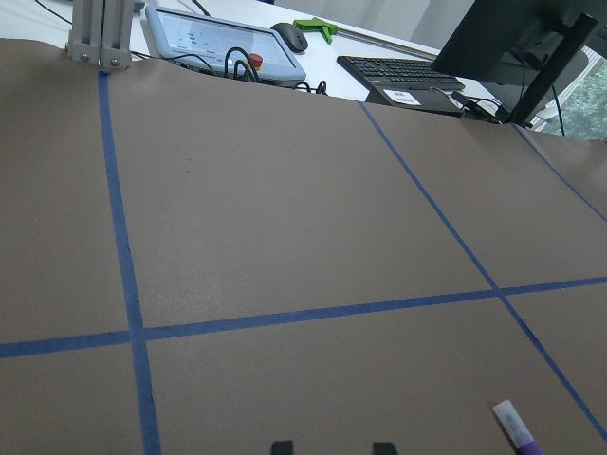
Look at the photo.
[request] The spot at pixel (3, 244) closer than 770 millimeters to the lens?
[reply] Yes
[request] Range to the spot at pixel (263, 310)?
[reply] 371 millimeters
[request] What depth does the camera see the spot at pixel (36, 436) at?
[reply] 251 millimeters
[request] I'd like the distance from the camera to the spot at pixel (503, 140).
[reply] 859 millimeters
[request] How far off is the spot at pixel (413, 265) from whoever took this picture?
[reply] 486 millimeters
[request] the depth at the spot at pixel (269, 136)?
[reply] 569 millimeters
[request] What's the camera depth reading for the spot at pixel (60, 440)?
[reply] 254 millimeters
